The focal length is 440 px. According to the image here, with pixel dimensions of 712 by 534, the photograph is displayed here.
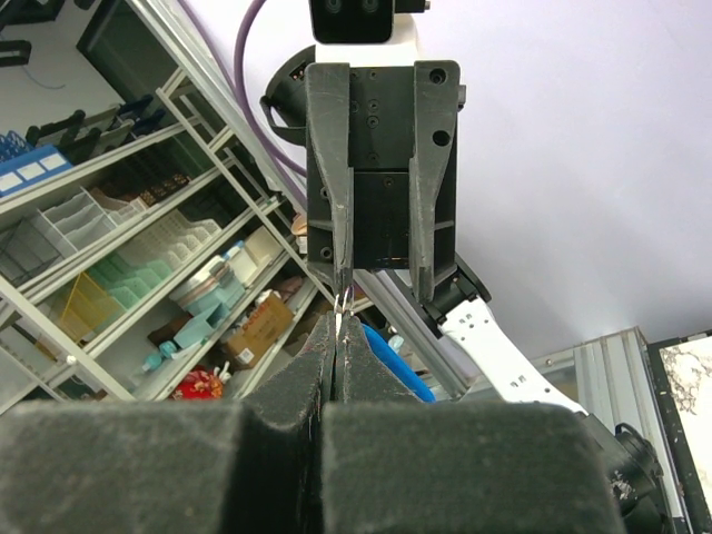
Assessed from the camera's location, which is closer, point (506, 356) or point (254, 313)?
point (506, 356)

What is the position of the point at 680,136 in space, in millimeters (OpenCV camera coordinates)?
(366, -152, 492)

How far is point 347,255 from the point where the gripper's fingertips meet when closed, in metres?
0.029

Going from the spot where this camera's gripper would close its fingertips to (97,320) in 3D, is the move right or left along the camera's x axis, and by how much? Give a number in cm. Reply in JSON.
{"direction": "left", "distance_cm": 108.8}

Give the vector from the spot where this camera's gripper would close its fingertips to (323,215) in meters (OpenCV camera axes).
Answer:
(-0.012, -0.047, 0.070)

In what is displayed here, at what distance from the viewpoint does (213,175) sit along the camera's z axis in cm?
257.1

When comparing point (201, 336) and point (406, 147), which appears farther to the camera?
point (201, 336)

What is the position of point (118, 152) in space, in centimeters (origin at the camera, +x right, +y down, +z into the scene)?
(-117.9, -57.1, 212.2)

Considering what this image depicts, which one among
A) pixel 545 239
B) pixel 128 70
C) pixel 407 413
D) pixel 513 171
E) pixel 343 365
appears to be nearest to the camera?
pixel 407 413

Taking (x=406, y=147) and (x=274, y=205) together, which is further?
(x=274, y=205)

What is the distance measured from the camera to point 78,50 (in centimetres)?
261.2

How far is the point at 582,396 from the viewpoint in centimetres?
61.2

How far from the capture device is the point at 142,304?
6.297ft

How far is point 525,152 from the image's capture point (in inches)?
21.90

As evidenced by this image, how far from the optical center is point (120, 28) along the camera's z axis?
98.20 inches

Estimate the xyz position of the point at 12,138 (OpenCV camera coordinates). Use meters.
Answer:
(-1.587, -0.600, 1.978)

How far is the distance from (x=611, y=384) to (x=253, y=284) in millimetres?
2093

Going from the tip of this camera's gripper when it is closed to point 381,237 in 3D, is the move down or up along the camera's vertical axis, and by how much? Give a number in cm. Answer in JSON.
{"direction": "up", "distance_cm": 3.6}

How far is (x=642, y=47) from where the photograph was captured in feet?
1.512

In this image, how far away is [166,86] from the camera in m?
2.430

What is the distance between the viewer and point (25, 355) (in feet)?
6.132

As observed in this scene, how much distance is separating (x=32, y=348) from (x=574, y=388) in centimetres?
217.4

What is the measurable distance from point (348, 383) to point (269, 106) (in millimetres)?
262

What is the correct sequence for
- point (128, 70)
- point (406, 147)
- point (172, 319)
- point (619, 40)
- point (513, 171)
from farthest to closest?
1. point (128, 70)
2. point (172, 319)
3. point (513, 171)
4. point (619, 40)
5. point (406, 147)

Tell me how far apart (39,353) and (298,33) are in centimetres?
202.0

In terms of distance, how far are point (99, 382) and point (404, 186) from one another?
185.4cm

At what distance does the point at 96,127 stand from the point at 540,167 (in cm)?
241.7
